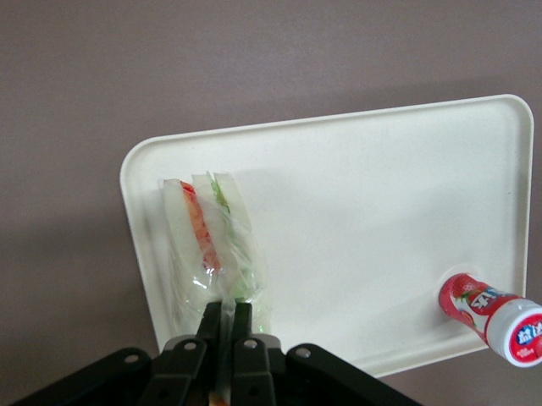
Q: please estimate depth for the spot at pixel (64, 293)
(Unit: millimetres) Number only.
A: 274
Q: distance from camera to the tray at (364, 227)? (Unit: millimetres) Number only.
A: 311
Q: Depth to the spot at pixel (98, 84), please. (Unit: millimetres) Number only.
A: 249
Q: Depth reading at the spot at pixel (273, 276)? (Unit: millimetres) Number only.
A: 302
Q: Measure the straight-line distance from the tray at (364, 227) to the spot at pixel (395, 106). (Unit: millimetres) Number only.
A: 114
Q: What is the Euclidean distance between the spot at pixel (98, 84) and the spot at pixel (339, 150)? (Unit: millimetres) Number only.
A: 201
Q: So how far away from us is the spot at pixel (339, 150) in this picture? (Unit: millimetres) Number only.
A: 292
